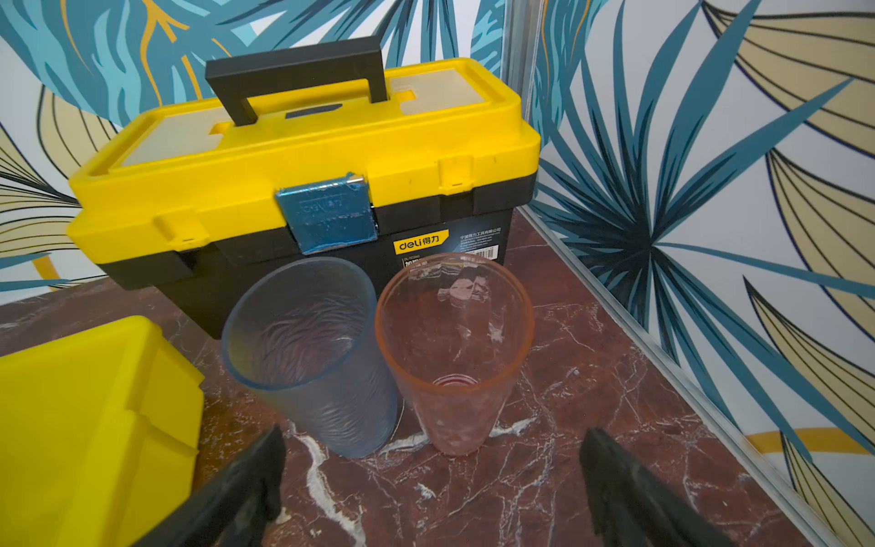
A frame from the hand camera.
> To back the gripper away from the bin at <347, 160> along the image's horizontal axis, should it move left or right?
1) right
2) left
1) right
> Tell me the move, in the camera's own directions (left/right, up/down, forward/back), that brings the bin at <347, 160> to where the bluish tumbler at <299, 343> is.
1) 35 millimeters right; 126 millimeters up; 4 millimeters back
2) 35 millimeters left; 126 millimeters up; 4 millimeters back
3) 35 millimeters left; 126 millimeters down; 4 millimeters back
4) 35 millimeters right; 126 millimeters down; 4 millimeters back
3) 35 millimeters left; 126 millimeters down; 4 millimeters back
